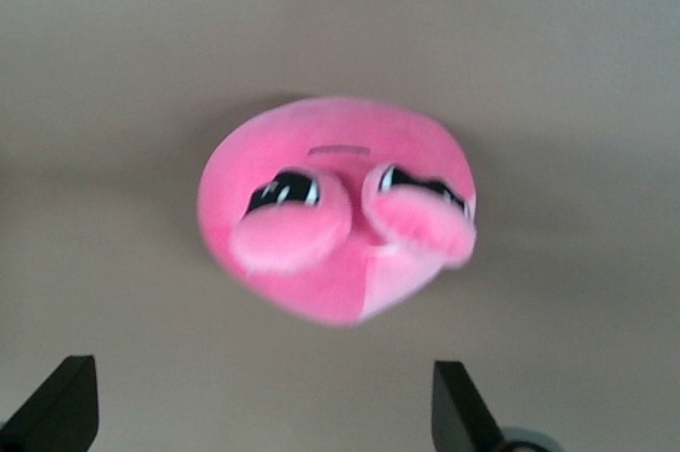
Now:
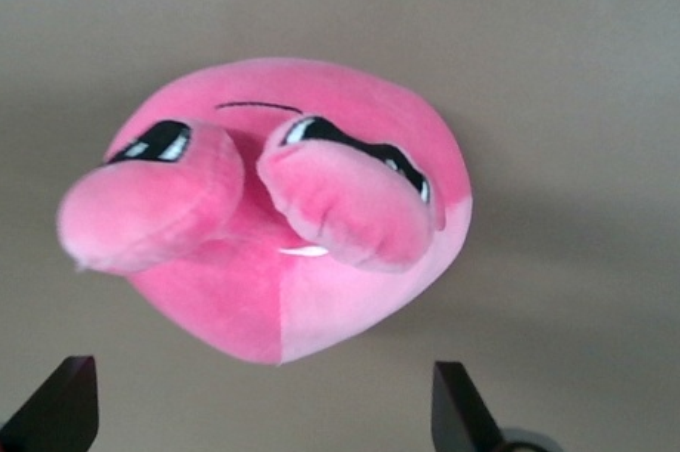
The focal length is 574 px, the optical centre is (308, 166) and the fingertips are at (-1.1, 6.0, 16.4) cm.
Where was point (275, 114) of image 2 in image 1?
[354, 157]
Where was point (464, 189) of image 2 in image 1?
[471, 188]
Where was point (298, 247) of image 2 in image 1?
[378, 245]
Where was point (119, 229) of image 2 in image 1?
[289, 250]
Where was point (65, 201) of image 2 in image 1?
[239, 230]
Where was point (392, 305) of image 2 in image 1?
[432, 277]
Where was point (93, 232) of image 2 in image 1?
[272, 252]
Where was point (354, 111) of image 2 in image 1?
[401, 147]
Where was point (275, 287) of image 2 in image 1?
[363, 273]
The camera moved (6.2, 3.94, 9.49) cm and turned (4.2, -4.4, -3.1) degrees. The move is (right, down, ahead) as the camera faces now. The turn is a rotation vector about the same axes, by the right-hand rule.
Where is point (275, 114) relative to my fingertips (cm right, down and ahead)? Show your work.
In image 1: (354, 157)
Lens distortion: small
Without the rotation = (354, 157) rotated by (-4.2, 4.4, 3.1) degrees = (398, 203)
Shift in x = 398 - 275 = 123 px
Pixels from centre = 398 - 308 = 90 px
Depth = (focal length · move right - pixels from centre · move ahead) / shift = (574 · 6.2 - 90 · 9.49) / 123 = (3558.8 - 854.1) / 123 = 2704.7 / 123 = 22.0 cm
Right of the camera = (x - centre x) · depth / focal length = (275 - 308) · 22.0 / 574 = -1.3 cm
Down from the camera = (y - centre y) · depth / focal length = (114 - 166) · 22.0 / 574 = -2.0 cm
From the fingertips = (right, down, depth) - fingertips = (-1.3, -2.0, 22.0) - (-1.1, 6.0, 16.4) = (-0.2, -8.0, 5.6) cm
If I closed now, would that point be between the fingertips? no
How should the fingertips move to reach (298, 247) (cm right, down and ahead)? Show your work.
In image 1: (378, 245)
Lens distortion: small
Without the rotation = (378, 245) rotated by (-4.2, 4.4, 3.1) degrees = (419, 295)
Shift in x = 419 - 298 = 121 px
Pixels from centre = 419 - 308 = 111 px
Depth = (focal length · move right - pixels from centre · move ahead) / shift = (574 · 6.2 - 111 · 9.49) / 121 = (3558.8 - 1053.39) / 121 = 2505.41 / 121 = 20.7 cm
Right of the camera = (x - centre x) · depth / focal length = (298 - 308) · 20.7 / 574 = -0.4 cm
Down from the camera = (y - centre y) · depth / focal length = (247 - 166) · 20.7 / 574 = 2.9 cm
From the fingertips = (right, down, depth) - fingertips = (-0.4, 2.9, 20.7) - (-1.1, 6.0, 16.4) = (0.7, -3.1, 4.3) cm
If I closed now, would that point be between the fingertips? no
